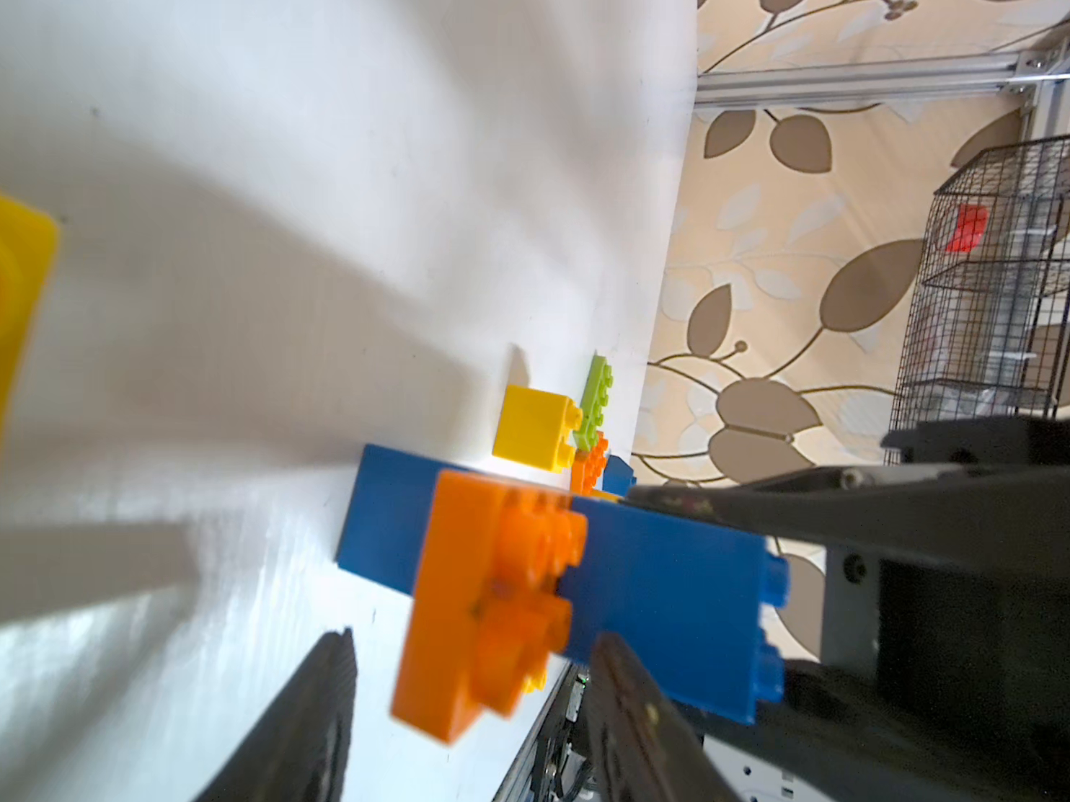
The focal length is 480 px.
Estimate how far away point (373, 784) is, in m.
0.170
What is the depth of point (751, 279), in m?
0.731
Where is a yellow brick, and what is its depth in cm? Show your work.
Pixel: (540, 417)
Edge pixels: (530, 465), (547, 392)
Span in pixels = sqrt((547 - 530)^2 + (465 - 392)^2) = 75 px
True span: about 3.1 cm
Depth = focal length * true span / span in pixels = 480 * 3.1 / 75 = 19.8 cm
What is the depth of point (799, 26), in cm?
61.3
